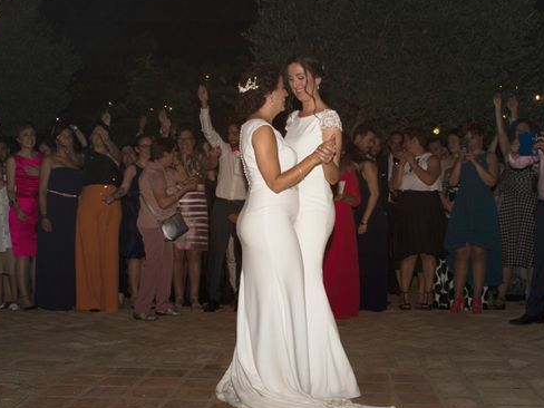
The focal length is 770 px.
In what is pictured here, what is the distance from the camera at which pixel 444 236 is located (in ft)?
30.2

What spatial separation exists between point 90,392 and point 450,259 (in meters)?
5.10

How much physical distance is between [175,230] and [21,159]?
231cm

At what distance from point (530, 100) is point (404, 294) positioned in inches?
655

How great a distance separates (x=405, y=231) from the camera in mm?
9223

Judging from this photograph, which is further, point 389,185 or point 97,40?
point 97,40

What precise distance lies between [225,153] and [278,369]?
15.6 ft

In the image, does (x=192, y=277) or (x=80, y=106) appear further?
(x=80, y=106)

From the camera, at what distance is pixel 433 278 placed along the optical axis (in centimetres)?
924

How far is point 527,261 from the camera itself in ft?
29.4

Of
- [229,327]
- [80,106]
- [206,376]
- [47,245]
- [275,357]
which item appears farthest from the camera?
[80,106]

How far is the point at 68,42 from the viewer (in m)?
29.6

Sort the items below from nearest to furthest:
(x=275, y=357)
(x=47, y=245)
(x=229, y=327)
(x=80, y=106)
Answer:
(x=275, y=357)
(x=229, y=327)
(x=47, y=245)
(x=80, y=106)

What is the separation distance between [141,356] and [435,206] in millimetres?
4276

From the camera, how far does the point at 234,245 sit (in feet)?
31.1

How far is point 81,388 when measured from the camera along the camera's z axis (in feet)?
18.0

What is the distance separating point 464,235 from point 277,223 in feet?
14.1

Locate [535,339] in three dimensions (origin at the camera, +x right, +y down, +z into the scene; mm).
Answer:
(2463, 1265, 7150)

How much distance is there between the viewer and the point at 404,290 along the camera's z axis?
931 cm

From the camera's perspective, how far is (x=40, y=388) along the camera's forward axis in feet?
18.1

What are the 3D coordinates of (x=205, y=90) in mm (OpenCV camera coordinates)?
(-805, -1374, 9350)

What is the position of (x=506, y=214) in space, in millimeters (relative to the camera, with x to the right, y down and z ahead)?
(2795, 126, 9111)

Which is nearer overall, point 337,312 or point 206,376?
point 206,376
